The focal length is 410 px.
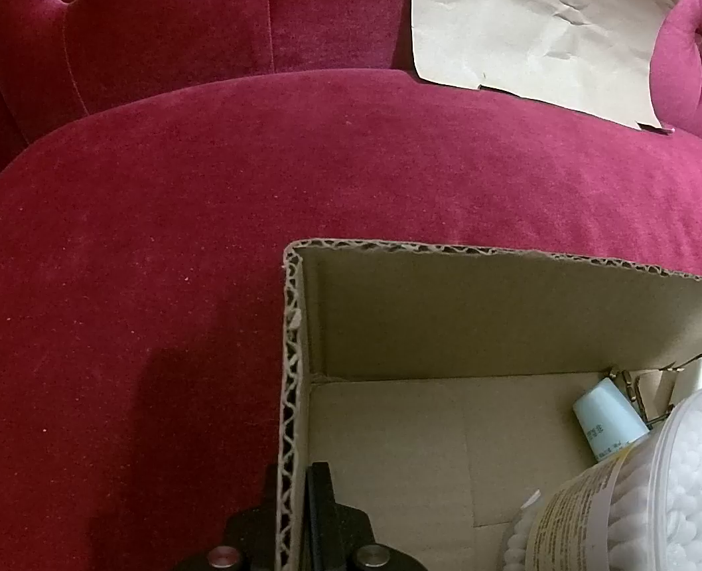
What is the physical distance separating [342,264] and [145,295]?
0.368 feet

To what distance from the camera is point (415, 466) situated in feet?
0.416

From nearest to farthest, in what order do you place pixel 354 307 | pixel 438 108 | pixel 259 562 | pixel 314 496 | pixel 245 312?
pixel 259 562
pixel 314 496
pixel 354 307
pixel 245 312
pixel 438 108

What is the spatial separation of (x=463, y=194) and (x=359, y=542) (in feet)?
0.617

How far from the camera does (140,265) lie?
17.9 centimetres

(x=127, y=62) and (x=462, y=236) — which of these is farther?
(x=127, y=62)

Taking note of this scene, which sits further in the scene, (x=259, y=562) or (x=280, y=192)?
(x=280, y=192)

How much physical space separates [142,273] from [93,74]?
27.9 centimetres

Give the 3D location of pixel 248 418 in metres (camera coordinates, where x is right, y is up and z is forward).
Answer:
(-0.035, -0.046, 0.134)

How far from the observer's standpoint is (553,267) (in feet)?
0.336

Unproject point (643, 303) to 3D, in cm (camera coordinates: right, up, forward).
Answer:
(10.1, 0.0, 11.5)

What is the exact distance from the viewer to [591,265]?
0.335 ft

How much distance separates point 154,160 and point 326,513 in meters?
0.241

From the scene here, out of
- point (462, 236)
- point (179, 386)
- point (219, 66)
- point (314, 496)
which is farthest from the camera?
point (219, 66)

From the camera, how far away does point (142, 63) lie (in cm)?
30.8

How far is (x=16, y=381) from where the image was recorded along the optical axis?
0.136m

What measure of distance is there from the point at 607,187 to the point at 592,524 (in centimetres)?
25.0

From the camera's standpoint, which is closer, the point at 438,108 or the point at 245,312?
the point at 245,312

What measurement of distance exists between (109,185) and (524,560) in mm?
283

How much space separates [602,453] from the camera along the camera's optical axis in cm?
12.0

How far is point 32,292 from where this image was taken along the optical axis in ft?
0.552

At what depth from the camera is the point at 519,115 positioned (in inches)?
11.43

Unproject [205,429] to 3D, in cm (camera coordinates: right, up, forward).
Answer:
(-5.1, -4.9, 13.0)
